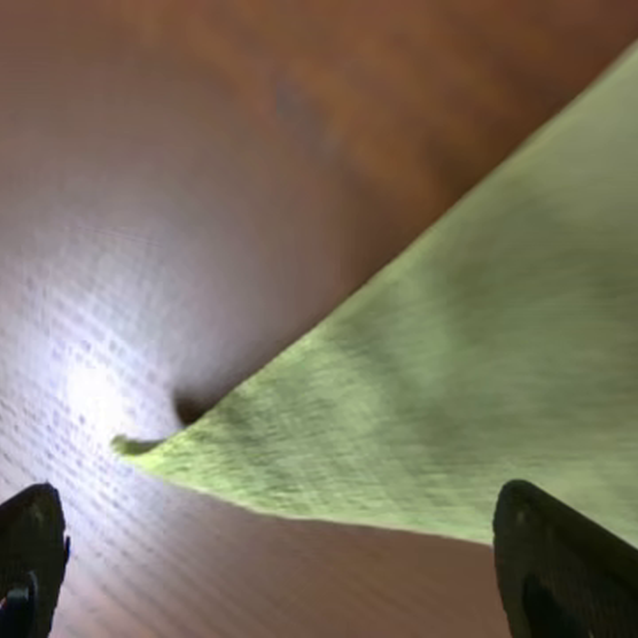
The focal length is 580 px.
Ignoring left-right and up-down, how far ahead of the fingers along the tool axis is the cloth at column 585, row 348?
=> roughly 6.9 centimetres
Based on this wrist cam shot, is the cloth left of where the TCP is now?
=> no
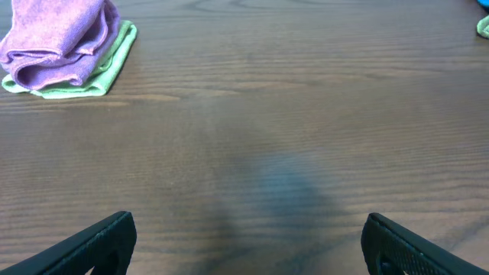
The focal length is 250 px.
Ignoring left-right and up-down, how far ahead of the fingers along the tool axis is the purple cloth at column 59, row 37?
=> roughly 20.8 centimetres
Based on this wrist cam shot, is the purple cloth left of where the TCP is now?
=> yes
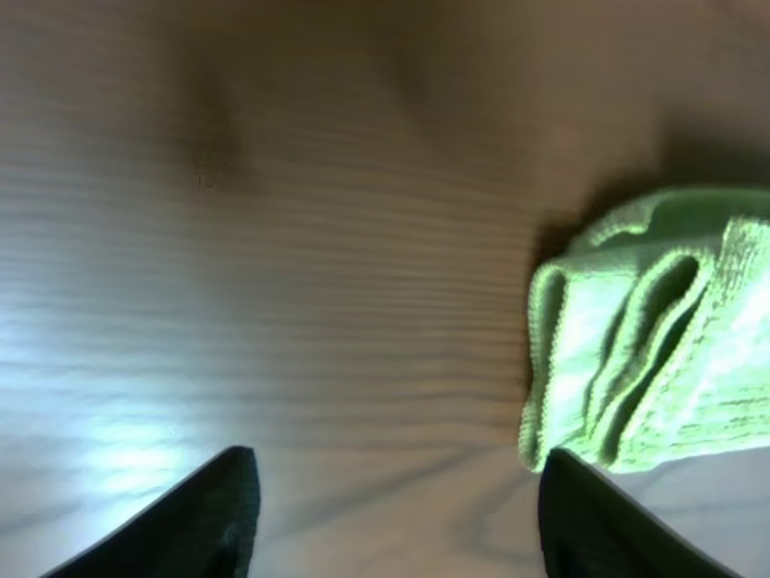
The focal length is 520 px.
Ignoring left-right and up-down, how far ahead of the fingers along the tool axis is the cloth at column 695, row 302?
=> roughly 9.6 centimetres
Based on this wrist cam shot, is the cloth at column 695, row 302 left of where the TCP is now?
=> no
